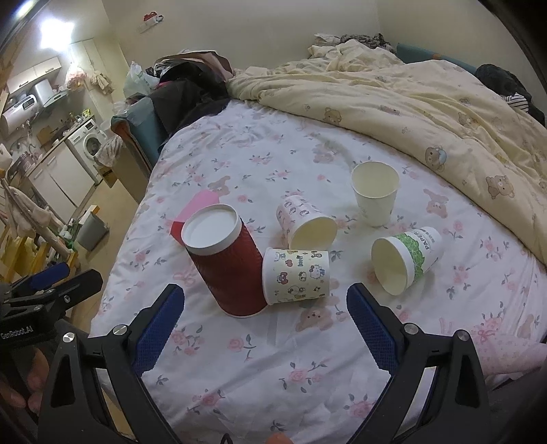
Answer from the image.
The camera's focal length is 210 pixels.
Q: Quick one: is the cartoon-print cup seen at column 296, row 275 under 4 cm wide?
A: no
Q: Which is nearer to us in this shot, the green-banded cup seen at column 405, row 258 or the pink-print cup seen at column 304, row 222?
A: the green-banded cup
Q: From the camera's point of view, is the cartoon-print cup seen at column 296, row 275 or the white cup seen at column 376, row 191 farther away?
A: the white cup
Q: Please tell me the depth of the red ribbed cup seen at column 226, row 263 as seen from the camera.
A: 19 cm
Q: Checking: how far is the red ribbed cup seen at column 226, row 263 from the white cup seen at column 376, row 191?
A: 23 cm
